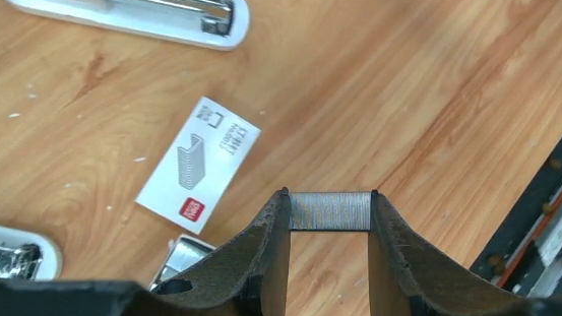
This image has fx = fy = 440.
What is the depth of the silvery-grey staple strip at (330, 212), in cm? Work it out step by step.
Physical size ~ 1.2 cm
Endpoints: (330, 192), (330, 231)
Size in the image = 231 - 192 = 39 px
Distance from the camera = focal length * physical size / size in the image = 440 * 1.2 / 39 = 13.5 cm
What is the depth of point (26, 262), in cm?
17.1
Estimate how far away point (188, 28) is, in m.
0.21
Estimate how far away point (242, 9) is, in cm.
21.4
